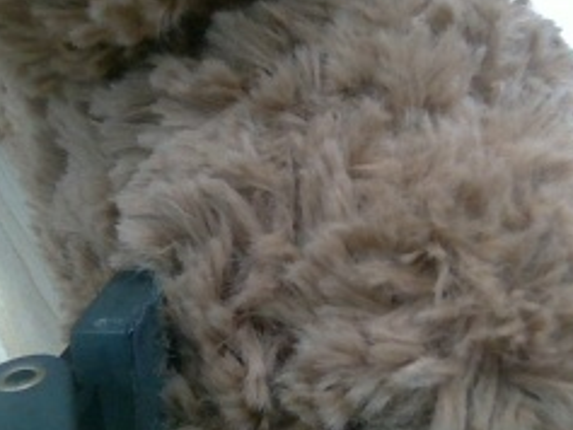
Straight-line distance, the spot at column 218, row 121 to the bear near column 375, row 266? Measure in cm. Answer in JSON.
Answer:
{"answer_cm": 3.6}
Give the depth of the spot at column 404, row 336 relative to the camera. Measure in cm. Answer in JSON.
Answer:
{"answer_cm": 6.8}
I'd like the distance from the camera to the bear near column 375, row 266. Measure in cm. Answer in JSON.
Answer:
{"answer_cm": 7.2}
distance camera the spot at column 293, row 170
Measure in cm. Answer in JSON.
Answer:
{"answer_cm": 8.1}
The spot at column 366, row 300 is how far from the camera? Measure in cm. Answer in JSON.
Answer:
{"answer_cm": 7.1}
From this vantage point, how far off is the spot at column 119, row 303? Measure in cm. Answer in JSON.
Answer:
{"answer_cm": 7.7}
